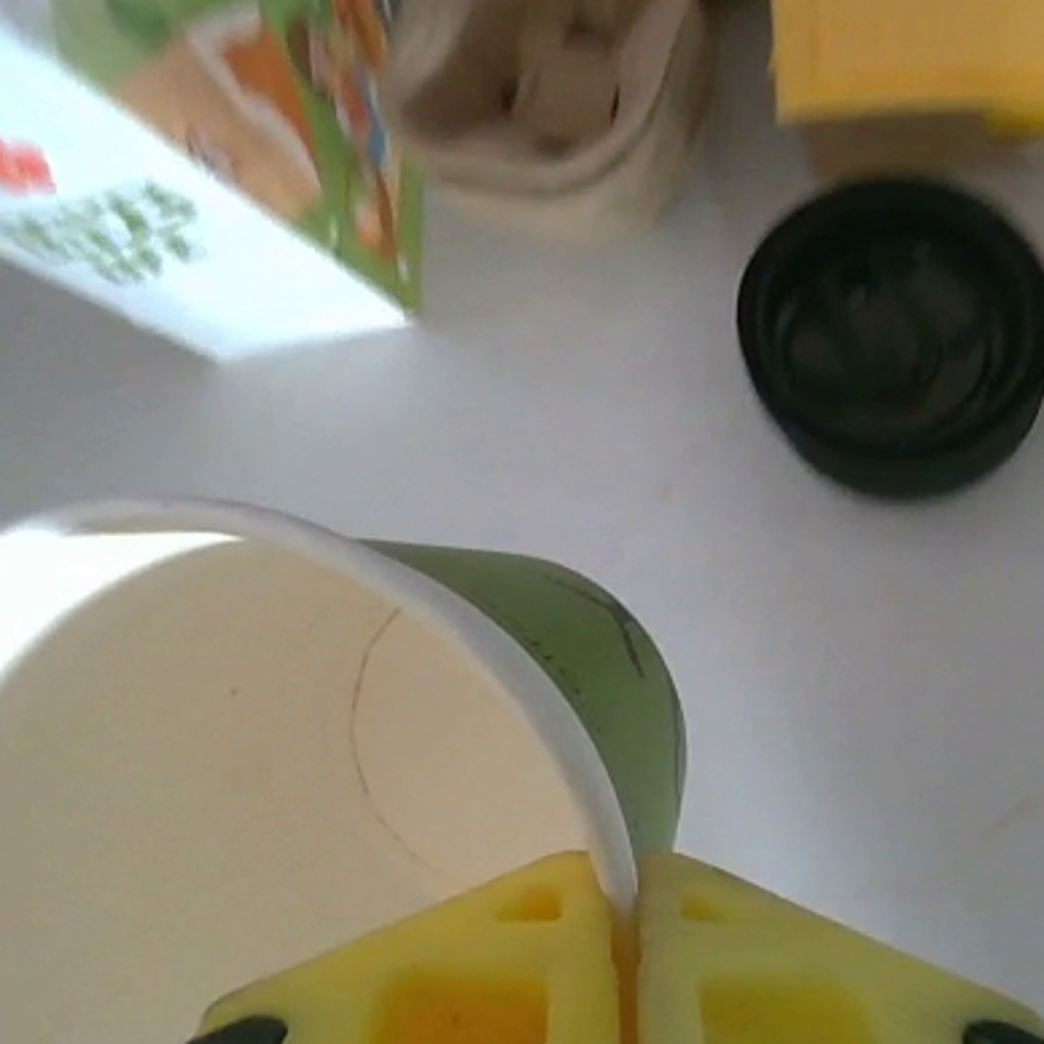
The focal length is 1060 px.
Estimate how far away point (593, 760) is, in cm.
8.2
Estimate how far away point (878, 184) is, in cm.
31.3
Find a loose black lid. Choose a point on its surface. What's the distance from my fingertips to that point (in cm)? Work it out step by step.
Where the fingertips would meet: at (626, 905), depth ~ 9.4 cm
Loose black lid: at (897, 334), depth ~ 32.4 cm
Forward = object depth - fingertip depth = 32.4 - 9.4 = 23.0 cm
Right of the fingertips ~ 8.6 cm
Down from the fingertips ~ -9.3 cm
Straight-line distance = sqrt(forward**2 + right**2 + down**2) = sqrt(23.0**2 + 8.6**2 + (-9.3)**2) = 26.3 cm
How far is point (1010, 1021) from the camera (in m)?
0.064
